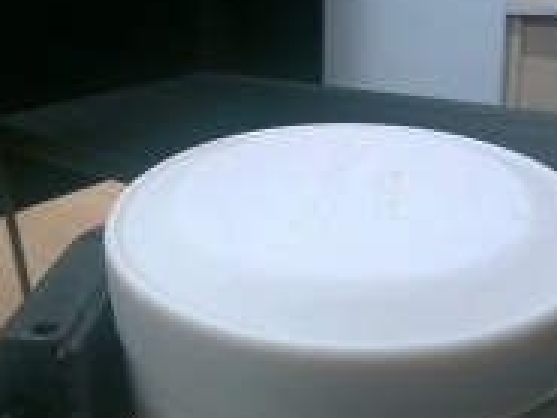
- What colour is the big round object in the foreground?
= White
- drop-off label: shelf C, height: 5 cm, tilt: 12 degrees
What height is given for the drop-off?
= 5 cm
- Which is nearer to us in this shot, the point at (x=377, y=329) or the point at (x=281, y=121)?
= point at (x=377, y=329)
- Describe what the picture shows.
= A close-up of a round, lid-like object with a smooth, slightly marked top, next to a dark gripper-like part at the left edge, with a dark flat surface behind.
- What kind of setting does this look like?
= It looks like an indoor space with a dark flat surface and a pale wall behind it.
